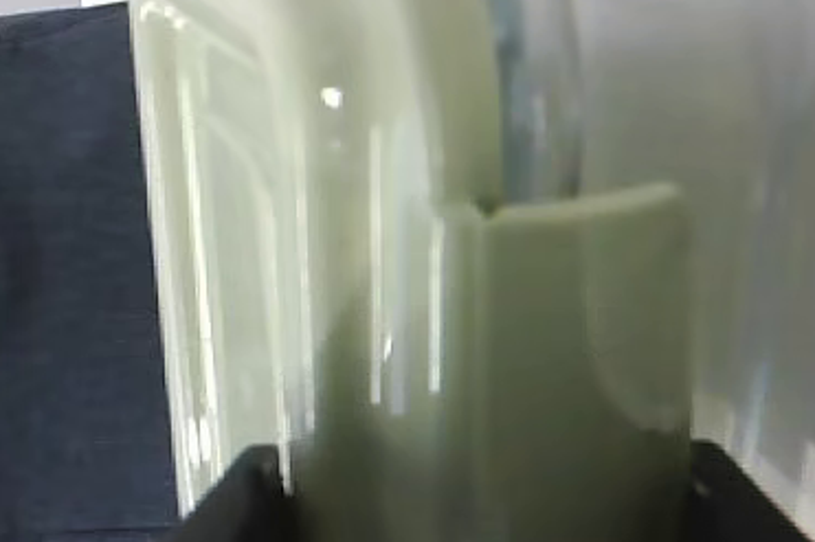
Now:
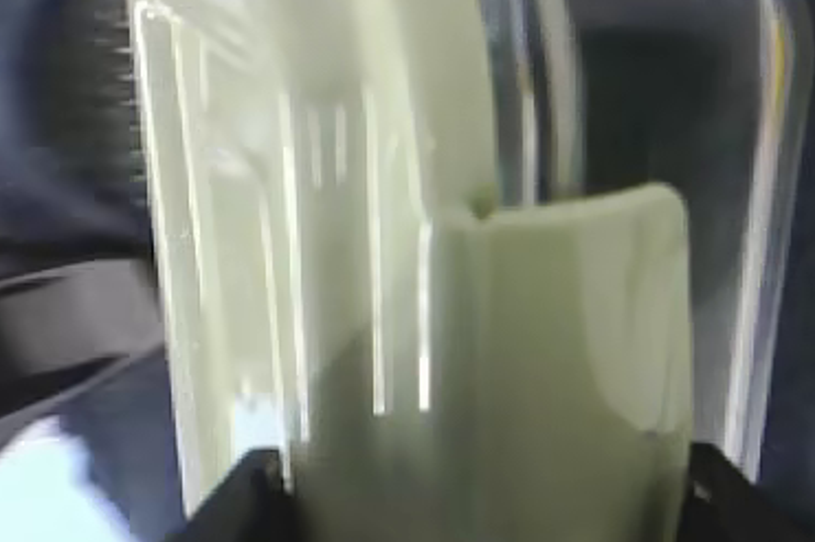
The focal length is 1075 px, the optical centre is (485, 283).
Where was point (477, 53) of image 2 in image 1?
moved
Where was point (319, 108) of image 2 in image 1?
moved
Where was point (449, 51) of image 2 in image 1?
moved
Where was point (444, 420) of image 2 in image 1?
moved
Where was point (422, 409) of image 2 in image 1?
moved
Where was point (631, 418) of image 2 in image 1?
moved
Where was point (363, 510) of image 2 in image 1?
moved
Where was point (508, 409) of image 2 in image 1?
moved
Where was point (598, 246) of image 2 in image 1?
moved
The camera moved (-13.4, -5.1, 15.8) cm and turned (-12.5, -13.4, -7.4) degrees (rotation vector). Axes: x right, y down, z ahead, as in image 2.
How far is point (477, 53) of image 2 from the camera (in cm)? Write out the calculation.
Same point in image 1: it moved, so can't triangulate
Depth by eye ~ 9.2 cm
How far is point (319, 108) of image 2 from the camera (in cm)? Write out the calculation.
Same point in image 1: it moved, so can't triangulate
Depth by eye ~ 9.4 cm
